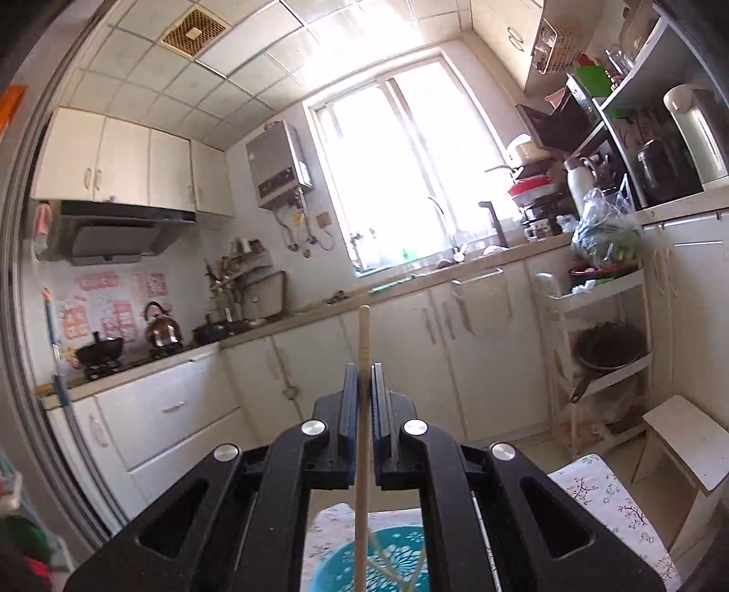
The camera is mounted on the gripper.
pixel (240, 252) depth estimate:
5.8 ft
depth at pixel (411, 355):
3.4 ft
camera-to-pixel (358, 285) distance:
5.4 ft
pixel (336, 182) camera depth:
5.5 ft
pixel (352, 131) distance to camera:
5.3 ft
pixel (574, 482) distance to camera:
0.9 ft
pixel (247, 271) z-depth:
5.6 ft
